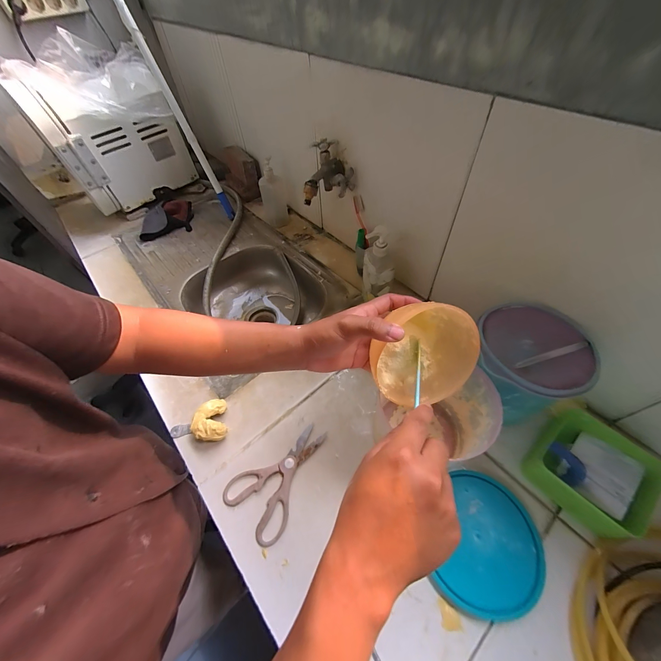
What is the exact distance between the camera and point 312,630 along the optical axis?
0.19 meters

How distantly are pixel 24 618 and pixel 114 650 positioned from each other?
7.2 centimetres

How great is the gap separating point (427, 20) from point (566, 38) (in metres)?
0.18

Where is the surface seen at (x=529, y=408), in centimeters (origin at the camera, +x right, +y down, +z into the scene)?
(31.1, 12.3, 44.3)

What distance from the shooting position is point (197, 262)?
0.82 meters

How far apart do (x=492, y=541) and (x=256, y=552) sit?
340mm

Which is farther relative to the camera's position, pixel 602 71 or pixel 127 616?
pixel 602 71

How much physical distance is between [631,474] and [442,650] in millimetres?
362

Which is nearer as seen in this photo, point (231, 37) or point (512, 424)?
point (512, 424)

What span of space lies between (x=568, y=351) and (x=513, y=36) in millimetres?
406

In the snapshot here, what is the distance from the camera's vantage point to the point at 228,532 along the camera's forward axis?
0.43 m

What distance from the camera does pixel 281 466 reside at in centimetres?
47.4

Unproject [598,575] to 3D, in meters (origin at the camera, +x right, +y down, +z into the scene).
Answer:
(0.358, 0.327, 0.378)

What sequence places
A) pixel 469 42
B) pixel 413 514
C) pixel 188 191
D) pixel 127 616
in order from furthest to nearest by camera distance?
pixel 188 191 > pixel 469 42 > pixel 127 616 > pixel 413 514

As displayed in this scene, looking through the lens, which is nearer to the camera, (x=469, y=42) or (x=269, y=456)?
(x=469, y=42)

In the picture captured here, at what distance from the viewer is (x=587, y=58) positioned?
29.0 centimetres

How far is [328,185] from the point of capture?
2.172 feet

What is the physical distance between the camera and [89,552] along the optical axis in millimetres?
241

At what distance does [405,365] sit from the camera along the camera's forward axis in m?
0.35

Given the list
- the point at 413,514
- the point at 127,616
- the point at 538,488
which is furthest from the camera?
the point at 538,488

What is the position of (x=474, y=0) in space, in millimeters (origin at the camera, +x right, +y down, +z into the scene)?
(168, -385, 329)

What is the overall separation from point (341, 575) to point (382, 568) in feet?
0.10

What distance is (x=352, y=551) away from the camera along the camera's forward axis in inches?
7.91
